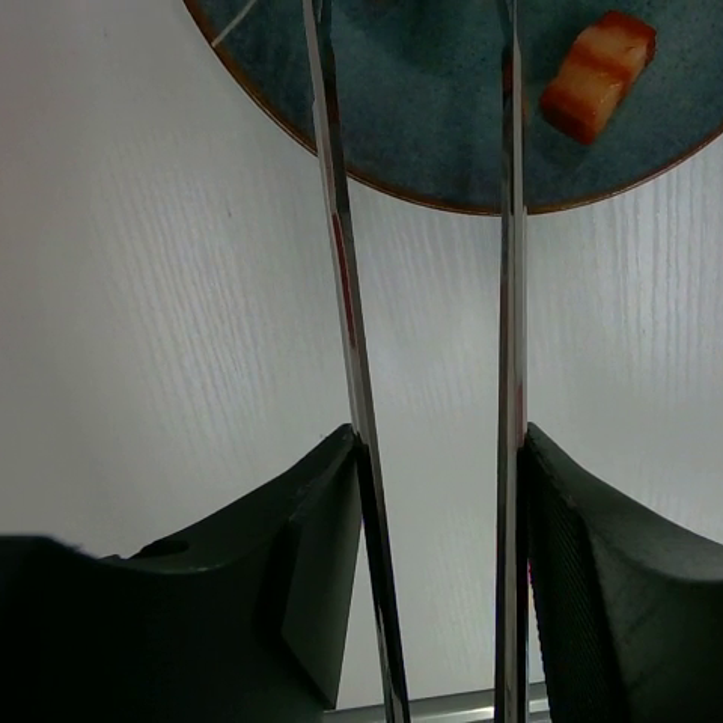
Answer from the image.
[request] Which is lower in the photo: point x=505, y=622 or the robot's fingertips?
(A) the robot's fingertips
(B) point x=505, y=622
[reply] B
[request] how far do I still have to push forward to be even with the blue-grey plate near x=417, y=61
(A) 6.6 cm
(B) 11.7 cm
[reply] B
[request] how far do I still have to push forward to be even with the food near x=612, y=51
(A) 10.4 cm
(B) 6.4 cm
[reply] A
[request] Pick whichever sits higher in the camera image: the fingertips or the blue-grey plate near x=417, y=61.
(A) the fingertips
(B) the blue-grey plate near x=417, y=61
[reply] B
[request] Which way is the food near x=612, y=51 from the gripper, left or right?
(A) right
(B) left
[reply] A
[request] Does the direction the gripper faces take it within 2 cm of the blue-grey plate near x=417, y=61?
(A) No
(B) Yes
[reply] A
